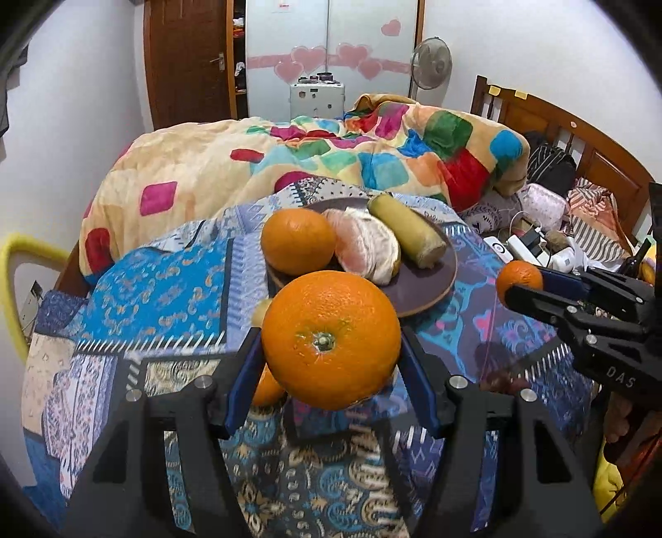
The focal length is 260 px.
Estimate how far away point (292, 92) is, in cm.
137.0
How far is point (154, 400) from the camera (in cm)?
6.0
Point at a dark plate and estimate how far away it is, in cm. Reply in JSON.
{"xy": [414, 288], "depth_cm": 22.8}
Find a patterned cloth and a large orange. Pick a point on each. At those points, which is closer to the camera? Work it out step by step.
Patterned cloth: pixel (355, 471), depth ≈ 12.0 cm
Large orange: pixel (329, 327), depth ≈ 9.4 cm
Compare the depths: 9.4 < 12.0
Answer: large orange
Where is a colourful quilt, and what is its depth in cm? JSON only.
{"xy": [180, 174], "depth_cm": 47.3}
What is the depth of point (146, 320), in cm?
19.9
